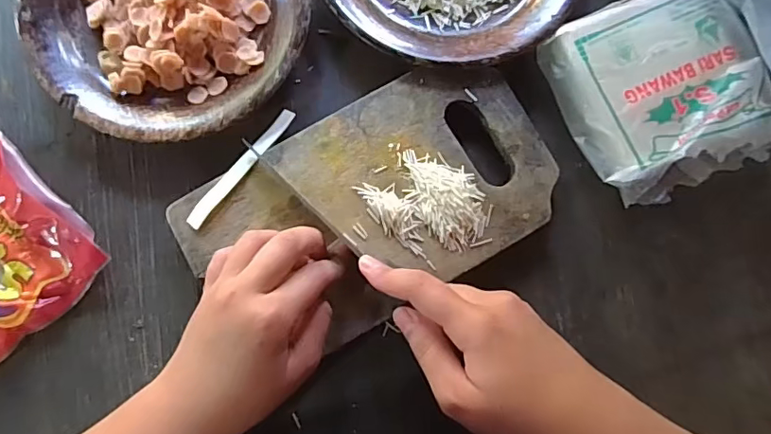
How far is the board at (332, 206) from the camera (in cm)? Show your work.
Opposite edges: (195, 277), (514, 92)
Real size ≈ 23.6 cm
Size in the image = √((514 - 195)² + (277 - 92)²) = 369 px
Focal length ≈ 520 px
Depth = focal length × real size / size in the image = 520 × 23.6 / 369 = 33.3 cm
